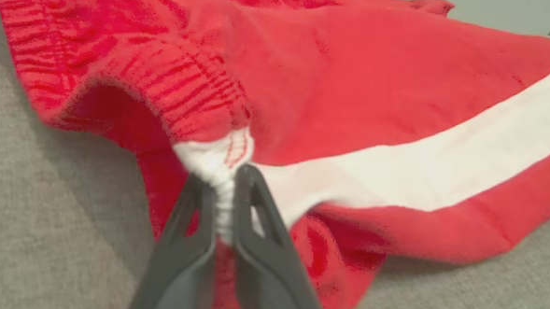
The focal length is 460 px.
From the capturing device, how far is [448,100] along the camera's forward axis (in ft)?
0.698

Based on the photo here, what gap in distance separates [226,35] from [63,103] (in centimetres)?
5.8

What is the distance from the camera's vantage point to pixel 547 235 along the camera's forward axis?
0.687ft

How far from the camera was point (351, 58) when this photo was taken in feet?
0.661

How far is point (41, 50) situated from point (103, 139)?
0.038 metres

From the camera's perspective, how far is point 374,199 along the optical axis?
158 mm

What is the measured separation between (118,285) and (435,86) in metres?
0.162

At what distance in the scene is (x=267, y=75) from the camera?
16.1 centimetres

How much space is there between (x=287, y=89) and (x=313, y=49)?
34 millimetres

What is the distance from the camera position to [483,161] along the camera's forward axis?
20.2cm

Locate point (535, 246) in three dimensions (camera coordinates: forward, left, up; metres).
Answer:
(0.200, -0.105, -0.038)

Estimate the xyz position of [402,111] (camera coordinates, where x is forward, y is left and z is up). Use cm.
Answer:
(19.9, -5.3, 1.8)

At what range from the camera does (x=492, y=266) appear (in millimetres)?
180

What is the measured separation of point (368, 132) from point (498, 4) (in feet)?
2.875

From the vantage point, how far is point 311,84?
0.588 feet

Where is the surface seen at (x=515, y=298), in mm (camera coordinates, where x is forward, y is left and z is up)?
(172, -84, -51)

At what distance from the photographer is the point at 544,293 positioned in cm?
18.1
